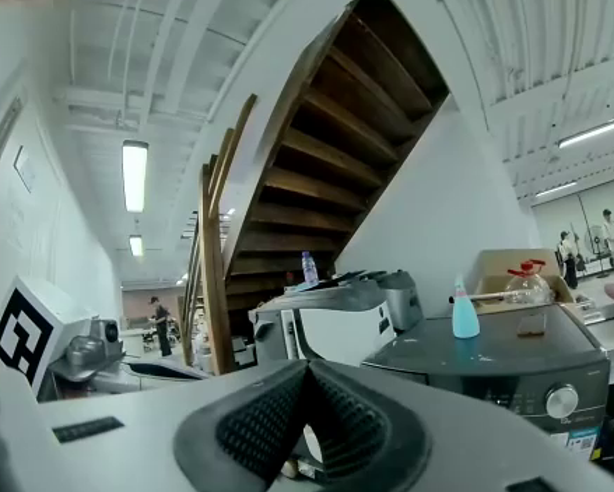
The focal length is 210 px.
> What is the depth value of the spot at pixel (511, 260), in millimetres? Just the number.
1167
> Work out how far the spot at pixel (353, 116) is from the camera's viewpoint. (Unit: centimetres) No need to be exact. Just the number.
137
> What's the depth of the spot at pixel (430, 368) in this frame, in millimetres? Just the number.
404
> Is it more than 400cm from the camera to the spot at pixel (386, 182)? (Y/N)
N
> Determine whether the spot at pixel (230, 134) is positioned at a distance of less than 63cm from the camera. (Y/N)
N
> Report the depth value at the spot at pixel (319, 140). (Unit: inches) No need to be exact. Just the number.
56
